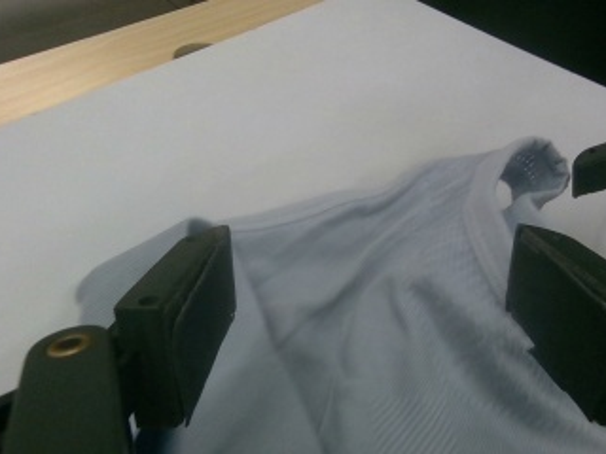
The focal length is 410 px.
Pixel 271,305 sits 199 mm from the camera.
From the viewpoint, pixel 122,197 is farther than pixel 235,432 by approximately 76 mm.
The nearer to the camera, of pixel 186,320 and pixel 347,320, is pixel 186,320.
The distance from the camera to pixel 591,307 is 68 mm.
